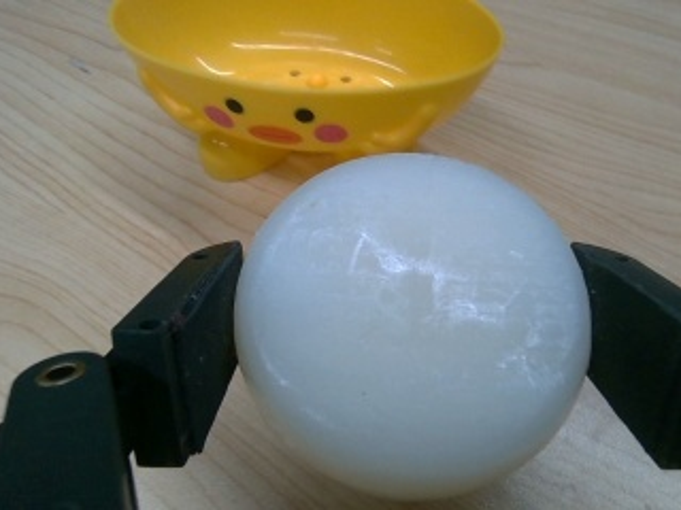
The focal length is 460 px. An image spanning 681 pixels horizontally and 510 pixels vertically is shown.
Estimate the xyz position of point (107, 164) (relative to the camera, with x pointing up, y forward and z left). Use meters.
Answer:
(0.037, 0.193, 0.095)

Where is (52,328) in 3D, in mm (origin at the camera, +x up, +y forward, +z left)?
(-24, 154, 93)

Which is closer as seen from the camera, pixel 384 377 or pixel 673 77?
pixel 384 377

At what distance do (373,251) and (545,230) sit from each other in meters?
0.033

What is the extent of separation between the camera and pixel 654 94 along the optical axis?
20.4 centimetres

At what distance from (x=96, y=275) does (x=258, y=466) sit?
8.8 cm

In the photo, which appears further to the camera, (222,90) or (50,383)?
(222,90)

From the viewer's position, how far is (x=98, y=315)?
0.155 m

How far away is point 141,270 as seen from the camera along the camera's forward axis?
16.4 centimetres

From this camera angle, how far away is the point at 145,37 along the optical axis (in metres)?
0.160

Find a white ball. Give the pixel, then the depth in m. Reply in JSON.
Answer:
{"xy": [416, 324], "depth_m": 0.075}

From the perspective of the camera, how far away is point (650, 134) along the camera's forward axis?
19.0 centimetres

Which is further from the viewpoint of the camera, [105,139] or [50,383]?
[105,139]

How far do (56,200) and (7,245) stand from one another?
23 mm

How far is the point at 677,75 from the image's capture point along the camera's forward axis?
21.0 cm

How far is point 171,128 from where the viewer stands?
0.204 meters

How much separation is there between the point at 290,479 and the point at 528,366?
0.080 meters

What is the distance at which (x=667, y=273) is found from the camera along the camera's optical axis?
0.502ft
